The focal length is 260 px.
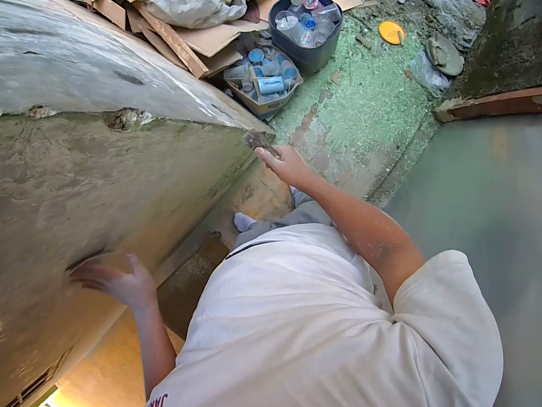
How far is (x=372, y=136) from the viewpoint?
1.25 meters

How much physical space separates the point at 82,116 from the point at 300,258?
1.036ft

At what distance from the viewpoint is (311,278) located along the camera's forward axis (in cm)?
32.1

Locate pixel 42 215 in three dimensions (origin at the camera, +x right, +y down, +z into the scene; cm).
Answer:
(-20.3, 1.0, 16.3)

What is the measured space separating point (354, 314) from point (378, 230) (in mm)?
183

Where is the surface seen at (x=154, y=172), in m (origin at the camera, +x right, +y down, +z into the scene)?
(-0.166, -0.046, 0.340)

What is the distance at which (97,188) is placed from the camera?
232 mm

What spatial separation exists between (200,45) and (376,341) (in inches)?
39.71

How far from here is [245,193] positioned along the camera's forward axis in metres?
1.42

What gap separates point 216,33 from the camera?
0.84 m

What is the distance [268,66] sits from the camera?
107.6cm

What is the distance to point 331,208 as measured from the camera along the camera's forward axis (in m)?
0.46

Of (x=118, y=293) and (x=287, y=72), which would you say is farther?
(x=287, y=72)

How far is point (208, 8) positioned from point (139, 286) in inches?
37.29

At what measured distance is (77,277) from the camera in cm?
32.0

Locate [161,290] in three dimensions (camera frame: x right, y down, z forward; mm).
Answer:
(-570, 469, 1222)

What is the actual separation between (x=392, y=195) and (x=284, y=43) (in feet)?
3.00

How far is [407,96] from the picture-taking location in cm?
116.3

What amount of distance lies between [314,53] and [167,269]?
1.87 m
